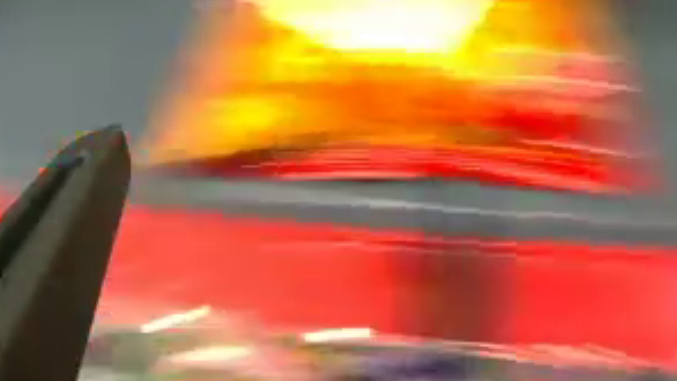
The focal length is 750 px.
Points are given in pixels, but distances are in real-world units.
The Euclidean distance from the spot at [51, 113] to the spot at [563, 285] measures 20 cm.
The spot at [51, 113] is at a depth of 29 cm.
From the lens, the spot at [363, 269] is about 24 cm away.
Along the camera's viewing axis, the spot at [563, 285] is 23 cm out.
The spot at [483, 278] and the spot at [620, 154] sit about 6 cm from each other.
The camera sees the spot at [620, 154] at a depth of 24 cm.
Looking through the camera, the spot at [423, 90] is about 23 cm away.
